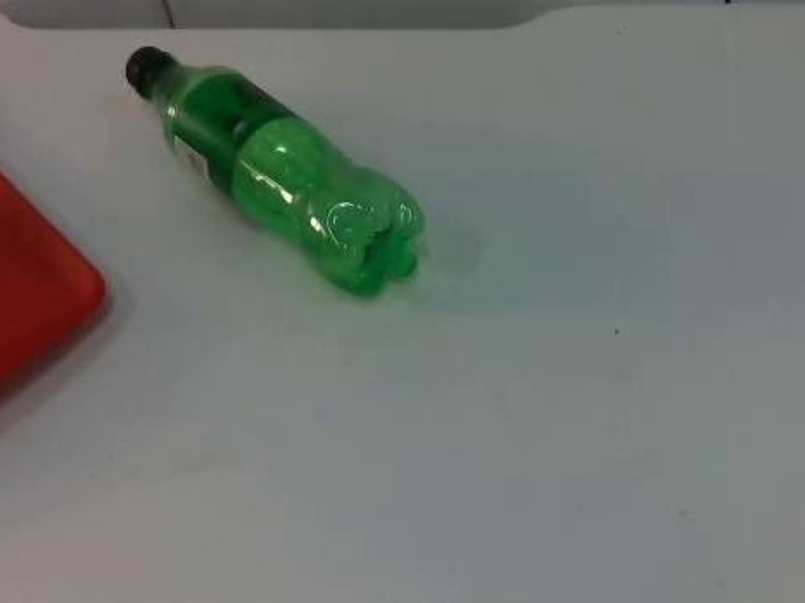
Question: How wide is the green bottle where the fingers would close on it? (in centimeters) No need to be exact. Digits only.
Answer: 6

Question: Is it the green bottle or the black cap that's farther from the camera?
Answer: black cap

